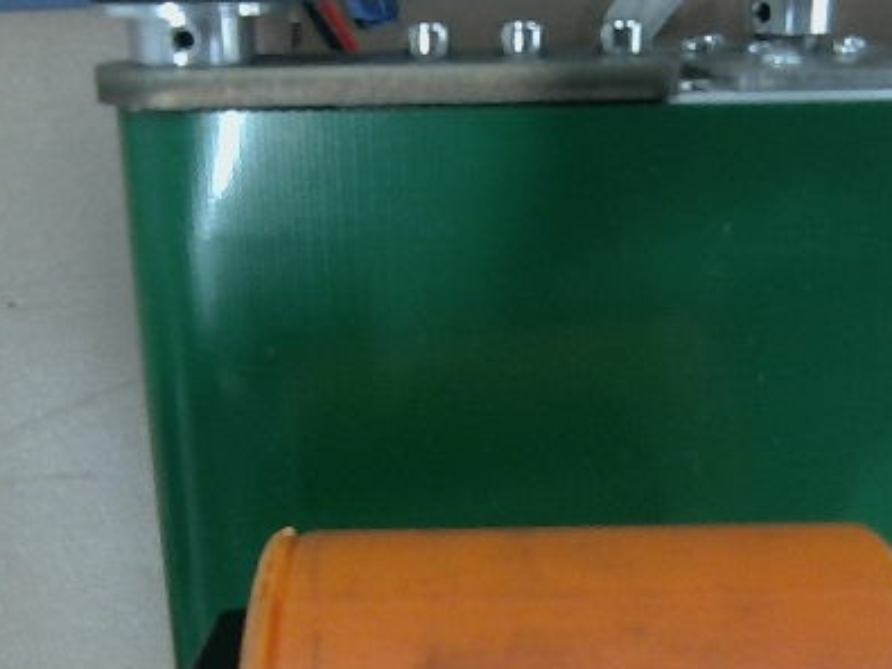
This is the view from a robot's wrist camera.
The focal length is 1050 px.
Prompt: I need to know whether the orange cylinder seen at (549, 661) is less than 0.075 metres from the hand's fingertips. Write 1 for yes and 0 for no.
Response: 1

